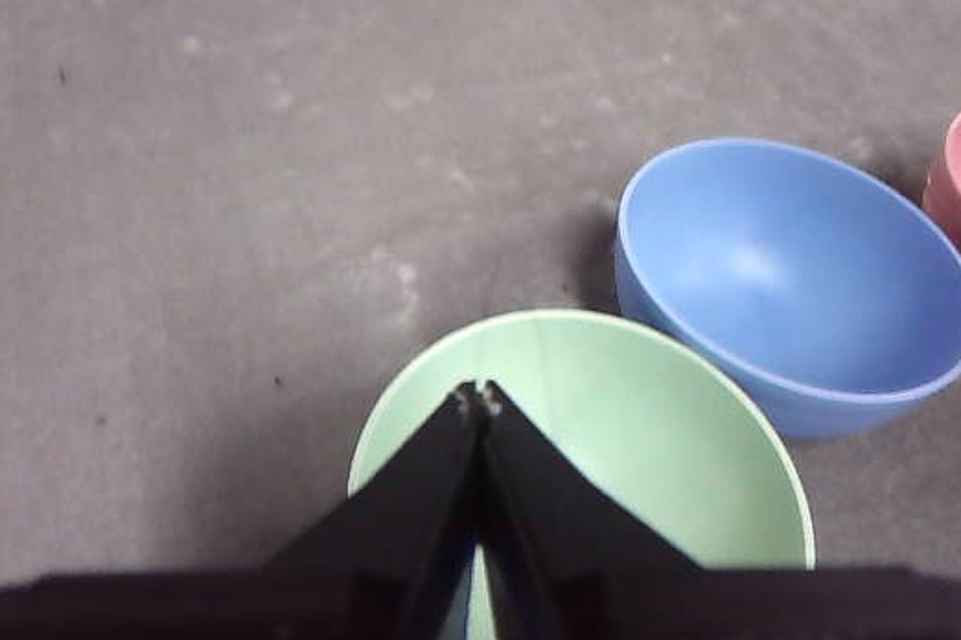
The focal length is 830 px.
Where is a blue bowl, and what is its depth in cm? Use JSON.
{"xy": [777, 258], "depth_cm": 41.6}
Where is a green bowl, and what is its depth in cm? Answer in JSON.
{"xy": [654, 423], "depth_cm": 32.2}
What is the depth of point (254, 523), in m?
0.33
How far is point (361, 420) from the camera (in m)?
0.37
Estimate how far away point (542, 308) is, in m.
0.41
